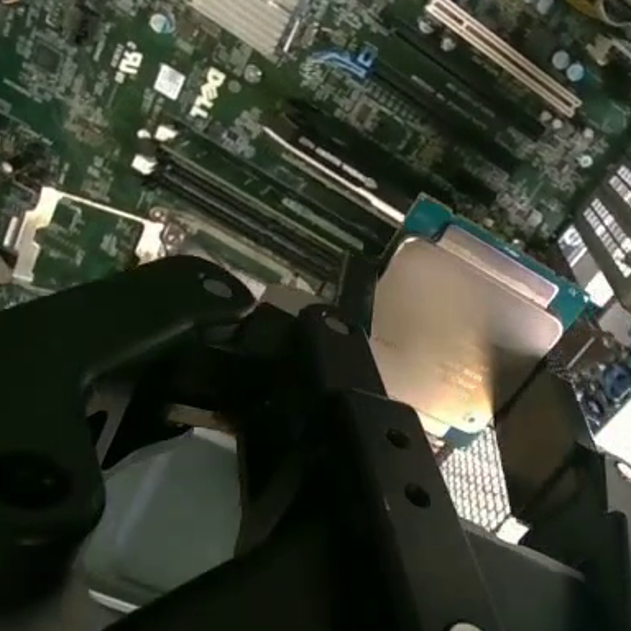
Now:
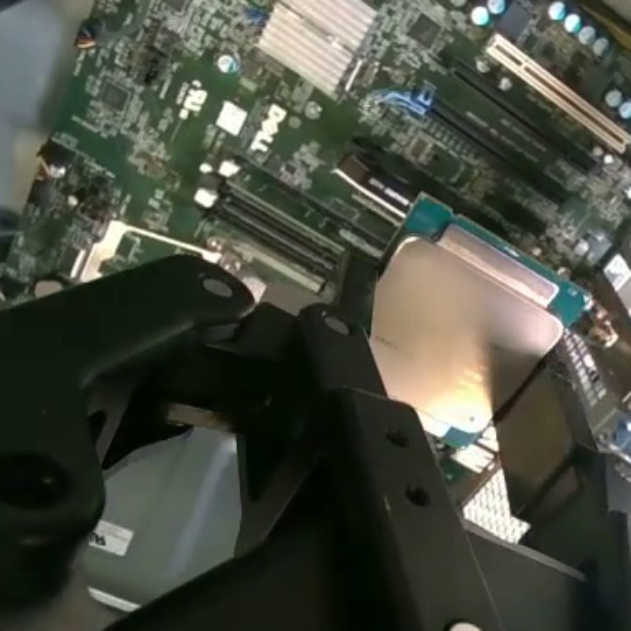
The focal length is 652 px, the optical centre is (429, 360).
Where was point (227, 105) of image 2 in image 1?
[164, 69]
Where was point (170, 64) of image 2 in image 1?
[102, 24]
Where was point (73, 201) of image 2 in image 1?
[7, 168]
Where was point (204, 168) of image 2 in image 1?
[141, 133]
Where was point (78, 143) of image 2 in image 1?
[11, 108]
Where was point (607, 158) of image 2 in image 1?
[555, 123]
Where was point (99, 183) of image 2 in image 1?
[35, 149]
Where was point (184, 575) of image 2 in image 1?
[122, 554]
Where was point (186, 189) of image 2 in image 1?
[125, 156]
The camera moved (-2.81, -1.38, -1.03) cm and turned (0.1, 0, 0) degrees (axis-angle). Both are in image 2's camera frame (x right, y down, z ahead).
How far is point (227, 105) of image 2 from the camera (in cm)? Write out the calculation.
In image 1: (164, 69)
Lens distortion: small
Without the rotation = (164, 69) rotated by (-0.1, 0, 0) degrees = (164, 70)
Parallax in x = 164 - 227 = -63 px
Pixels from centre = 164 - 429 = -265 px
Depth = (focal length × move right - pixels from centre × move ahead) / parallax = (652 × (-2.81) - (-265) × (-1.03)) / (-63) = (-1832.12 - 272.95) / (-63) = -2105.07 / (-63) = 33.4 cm
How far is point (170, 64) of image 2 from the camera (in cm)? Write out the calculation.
In image 1: (102, 24)
Lens distortion: small
Without the rotation = (102, 24) rotated by (-0.1, 0, 0) degrees = (102, 25)
Parallax in x = 102 - 170 = -68 px
Pixels from centre = 102 - 429 = -327 px
Depth = (focal length × move right - pixels from centre × move ahead) / parallax = (652 × (-2.81) - (-327) × (-1.03)) / (-68) = (-1832.12 - 336.81) / (-68) = -2168.93 / (-68) = 31.9 cm
